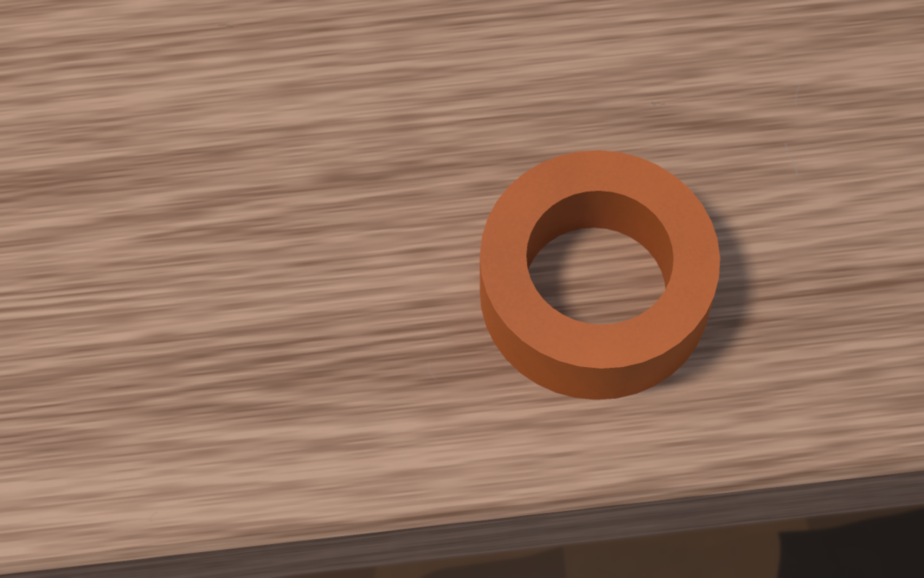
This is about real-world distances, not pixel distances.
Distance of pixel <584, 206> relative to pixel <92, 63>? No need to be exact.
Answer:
Approx. 12 cm.
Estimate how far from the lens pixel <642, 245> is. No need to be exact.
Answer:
Approx. 45 cm.
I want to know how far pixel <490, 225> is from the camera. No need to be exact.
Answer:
Approx. 43 cm.
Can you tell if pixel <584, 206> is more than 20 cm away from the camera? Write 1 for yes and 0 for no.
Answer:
1
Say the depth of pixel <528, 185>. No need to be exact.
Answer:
Approx. 43 cm.
